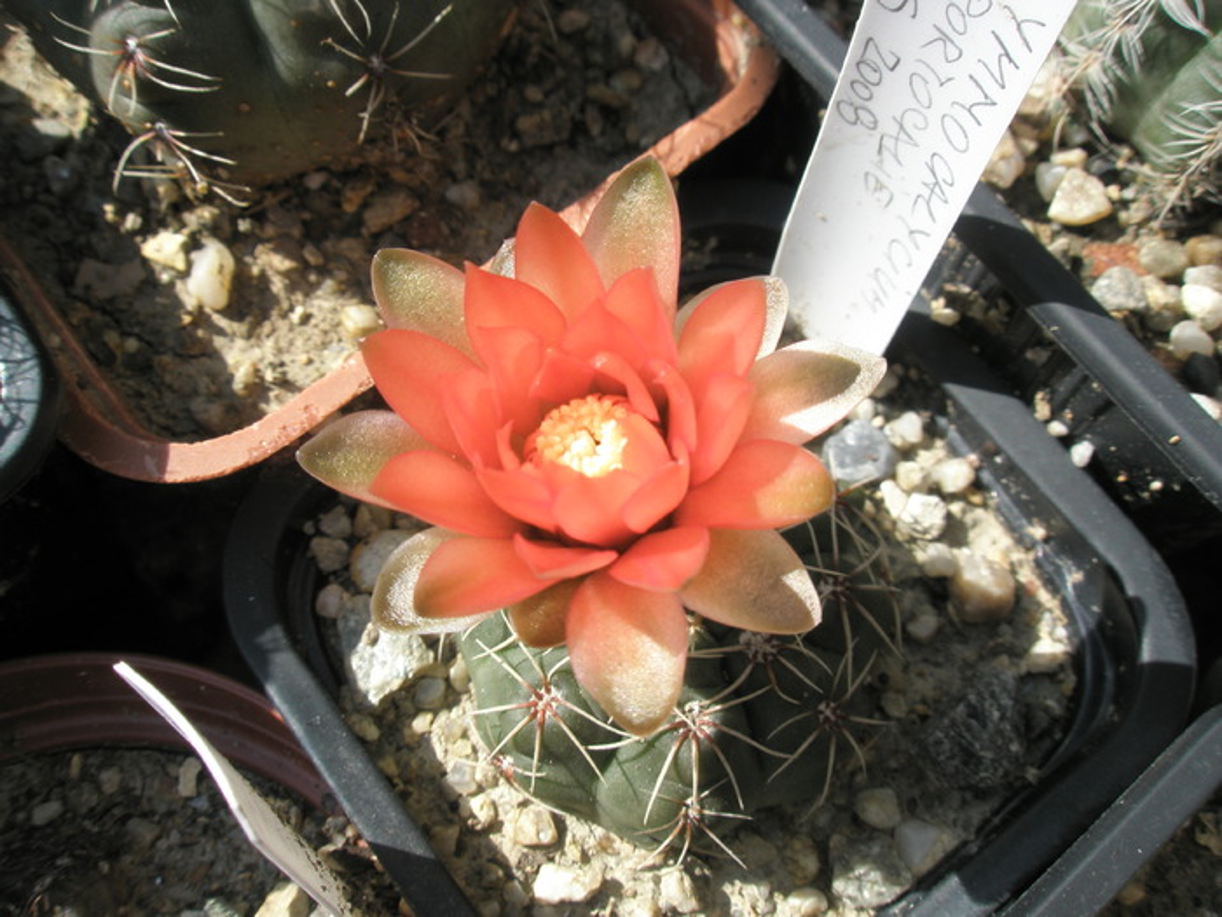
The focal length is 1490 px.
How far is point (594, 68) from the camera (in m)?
0.210
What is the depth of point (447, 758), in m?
0.176
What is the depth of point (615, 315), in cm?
12.3
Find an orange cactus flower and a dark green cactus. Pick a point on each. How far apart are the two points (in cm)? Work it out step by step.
Orange cactus flower: at (592, 448), depth ≈ 12.9 cm
Dark green cactus: at (714, 720), depth ≈ 14.6 cm
Offset across the image ≈ 2.9 cm
Depth offset = 14.6 - 12.9 = 1.7 cm
Total distance = √(offset across the image² + depth offset²) = √(2.9² + 1.7²) = 3.4 cm
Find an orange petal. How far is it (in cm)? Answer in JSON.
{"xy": [629, 650], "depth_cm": 12.1}
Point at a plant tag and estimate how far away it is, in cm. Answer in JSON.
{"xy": [250, 807], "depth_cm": 13.7}
